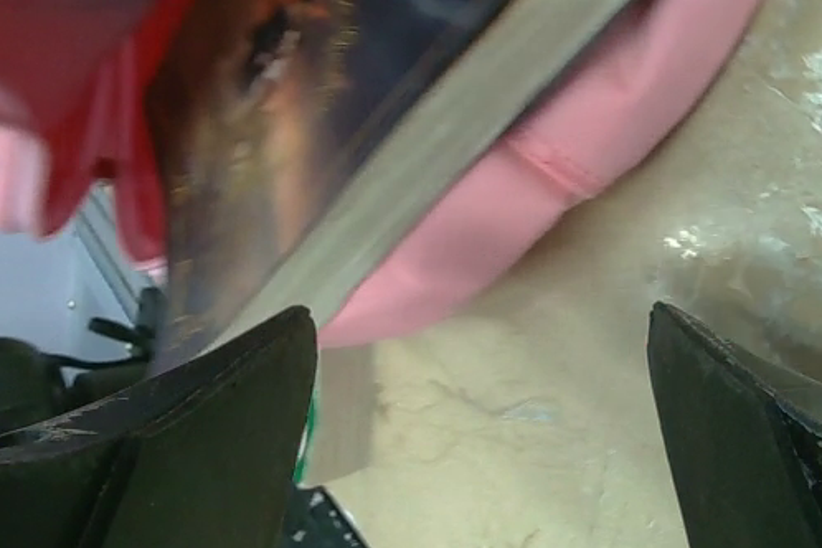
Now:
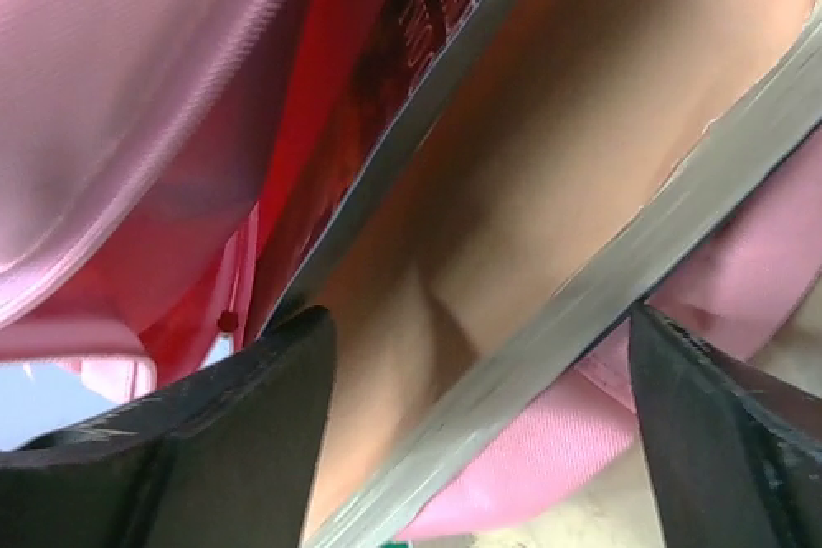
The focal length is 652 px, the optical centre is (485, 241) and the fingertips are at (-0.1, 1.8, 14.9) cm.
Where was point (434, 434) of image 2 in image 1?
[369, 194]
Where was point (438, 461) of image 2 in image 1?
[371, 230]
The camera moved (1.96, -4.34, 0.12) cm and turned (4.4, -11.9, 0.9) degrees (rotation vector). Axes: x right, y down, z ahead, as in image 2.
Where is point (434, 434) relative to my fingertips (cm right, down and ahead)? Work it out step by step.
Same point in image 1: (369, 194)
Lens distortion: small
Corrected for the turn = (369, 194) rotated by (-4.4, 11.9, -0.9) degrees = (505, 245)
Disparity in y = 245 − 434 = -189 px
Pixels from centre = 245 − 241 = 4 px
Depth = (focal length × move down − pixels from centre × move ahead) ÷ disparity = (652 × (-4.34) − 4 × 0.12) ÷ (-189) = (-2829.68 − 0.48) ÷ (-189) = -2830.16 ÷ (-189) = 15.0 cm
Right of the camera = (x − centre x) × depth ÷ focal length = (434 − 485) × 15.0 ÷ 652 = -1.2 cm
Down from the camera = (y − centre y) × depth ÷ focal length = (434 − 241) × 15.0 ÷ 652 = 4.4 cm
From the fingertips = (right, down, depth) − fingertips = (-1.2, 4.4, 15.0) − (-0.1, 1.8, 14.9) = (-1.1, 2.6, 0.1) cm
Between the fingers? maybe
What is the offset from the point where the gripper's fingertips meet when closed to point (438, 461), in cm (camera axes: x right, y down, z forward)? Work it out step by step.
Same point in image 1: (371, 230)
Lens distortion: small
Corrected for the turn = (371, 230) rotated by (-4.4, 11.9, -0.9) degrees = (508, 281)
Disparity in y = 281 − 461 = -180 px
Pixels from centre = 281 − 241 = 40 px
Depth = (focal length × move down − pixels from centre × move ahead) ÷ disparity = (652 × (-4.34) − 40 × 0.12) ÷ (-180) = (-2829.68 − 4.8) ÷ (-180) = -2834.48 ÷ (-180) = 15.7 cm
Right of the camera = (x − centre x) × depth ÷ focal length = (438 − 485) × 15.7 ÷ 652 = -1.1 cm
Down from the camera = (y − centre y) × depth ÷ focal length = (461 − 241) × 15.7 ÷ 652 = 5.3 cm
From the fingertips = (right, down, depth) − fingertips = (-1.1, 5.3, 15.7) − (-0.1, 1.8, 14.9) = (-1.0, 3.5, 0.8) cm
Between the fingers? no
